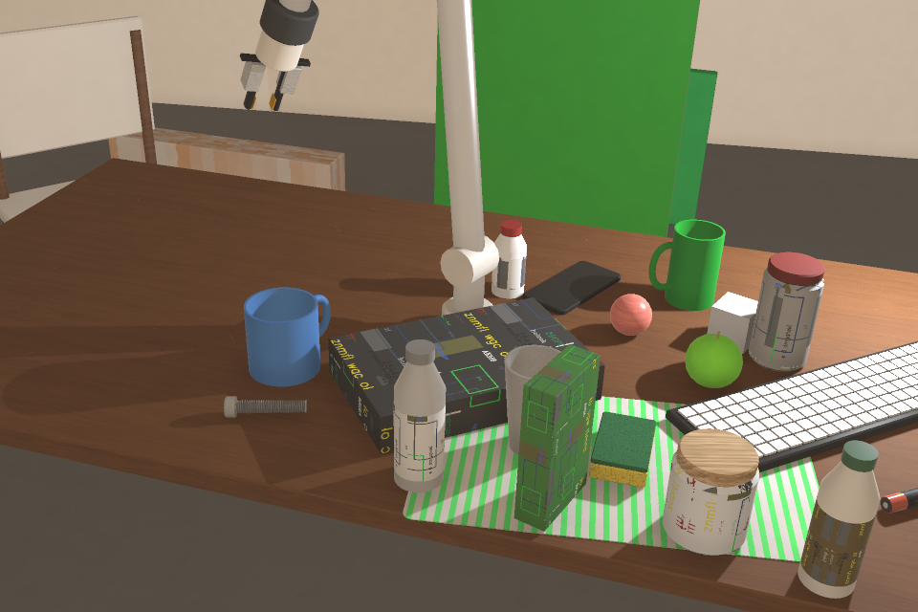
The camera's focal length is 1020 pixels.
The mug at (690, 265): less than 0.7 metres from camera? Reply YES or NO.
NO
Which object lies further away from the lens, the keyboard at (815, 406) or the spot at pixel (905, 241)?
the spot at pixel (905, 241)
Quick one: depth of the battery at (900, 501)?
about 1.08 metres
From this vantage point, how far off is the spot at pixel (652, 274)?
about 1.45 metres
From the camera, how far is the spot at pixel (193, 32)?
about 4.43 metres
